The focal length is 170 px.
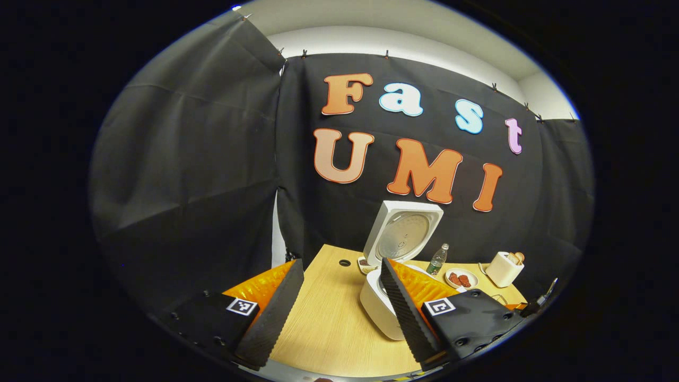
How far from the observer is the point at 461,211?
2.399 feet

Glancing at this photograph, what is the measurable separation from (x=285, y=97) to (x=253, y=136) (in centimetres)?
39.5

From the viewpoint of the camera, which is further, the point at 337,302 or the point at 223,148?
the point at 223,148

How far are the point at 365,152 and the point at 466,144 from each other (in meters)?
0.55

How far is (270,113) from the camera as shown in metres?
0.83

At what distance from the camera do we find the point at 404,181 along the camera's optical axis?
793 mm

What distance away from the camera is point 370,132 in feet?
2.61

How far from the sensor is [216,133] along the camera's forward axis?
0.48 meters

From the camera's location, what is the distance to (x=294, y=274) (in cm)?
12.1

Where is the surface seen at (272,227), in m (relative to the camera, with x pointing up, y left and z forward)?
(-0.250, 0.433, 1.033)

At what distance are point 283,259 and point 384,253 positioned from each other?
915 millimetres

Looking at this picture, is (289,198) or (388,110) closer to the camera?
(388,110)

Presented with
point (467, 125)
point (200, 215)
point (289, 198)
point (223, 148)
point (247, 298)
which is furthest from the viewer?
point (289, 198)

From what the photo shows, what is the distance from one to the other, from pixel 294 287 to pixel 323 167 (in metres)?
0.84

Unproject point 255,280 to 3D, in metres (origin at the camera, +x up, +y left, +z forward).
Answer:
(-0.073, 0.061, 0.098)

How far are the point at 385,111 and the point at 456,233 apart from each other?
0.84 meters

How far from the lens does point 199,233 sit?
1.447 feet

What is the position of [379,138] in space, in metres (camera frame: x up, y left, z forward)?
(0.315, -0.202, 0.789)

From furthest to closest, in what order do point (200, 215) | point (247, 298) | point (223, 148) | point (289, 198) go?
point (289, 198) > point (223, 148) > point (200, 215) > point (247, 298)

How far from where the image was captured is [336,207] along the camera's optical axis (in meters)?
0.93

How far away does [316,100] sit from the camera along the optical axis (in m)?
0.84

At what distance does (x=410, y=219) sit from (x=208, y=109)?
31.87 inches

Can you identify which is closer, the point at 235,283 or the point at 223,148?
the point at 223,148
